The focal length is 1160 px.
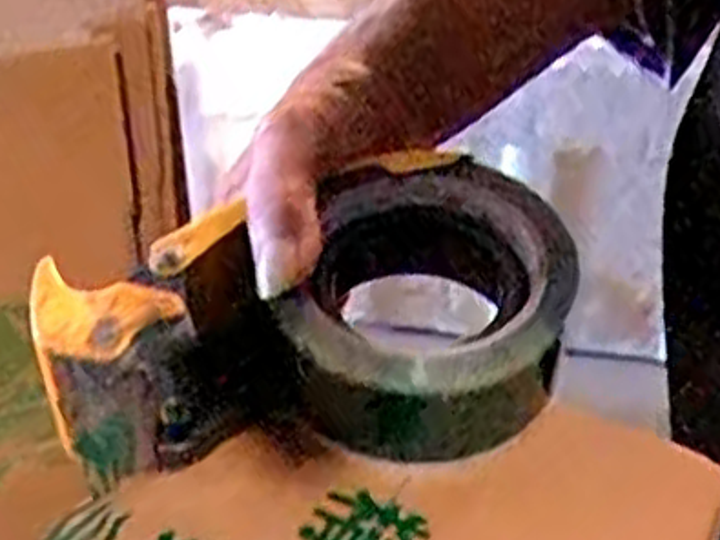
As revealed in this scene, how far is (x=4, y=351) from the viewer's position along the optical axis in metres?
0.551

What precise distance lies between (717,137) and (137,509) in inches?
10.25

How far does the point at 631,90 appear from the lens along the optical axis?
0.747m

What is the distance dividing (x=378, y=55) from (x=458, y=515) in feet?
0.515

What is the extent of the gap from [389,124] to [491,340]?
3.62 inches

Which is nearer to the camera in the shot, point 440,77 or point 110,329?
point 110,329

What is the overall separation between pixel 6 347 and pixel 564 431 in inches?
11.45

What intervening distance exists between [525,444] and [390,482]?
1.82 inches

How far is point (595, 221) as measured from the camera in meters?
0.780

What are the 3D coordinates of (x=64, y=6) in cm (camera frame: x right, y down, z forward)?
(-12.6, -11.3, 49.4)

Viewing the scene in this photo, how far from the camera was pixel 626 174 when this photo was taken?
0.766 meters

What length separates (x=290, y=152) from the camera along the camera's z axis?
0.382 metres

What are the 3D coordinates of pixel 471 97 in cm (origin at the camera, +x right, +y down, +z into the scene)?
(4.0, -6.2, 42.5)

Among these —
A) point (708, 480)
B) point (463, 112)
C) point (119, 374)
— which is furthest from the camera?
point (463, 112)

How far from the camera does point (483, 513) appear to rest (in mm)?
366

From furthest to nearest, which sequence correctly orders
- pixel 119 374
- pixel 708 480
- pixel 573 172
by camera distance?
pixel 573 172 → pixel 708 480 → pixel 119 374

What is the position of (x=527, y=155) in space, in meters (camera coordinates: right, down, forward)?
(0.111, -0.075, 0.778)

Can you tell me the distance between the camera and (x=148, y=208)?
22.11 inches

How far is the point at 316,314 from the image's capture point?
1.221 feet

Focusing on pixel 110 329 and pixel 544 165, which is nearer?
pixel 110 329

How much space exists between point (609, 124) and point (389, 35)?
0.382m

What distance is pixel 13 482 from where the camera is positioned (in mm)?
611

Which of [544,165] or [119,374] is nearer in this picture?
[119,374]
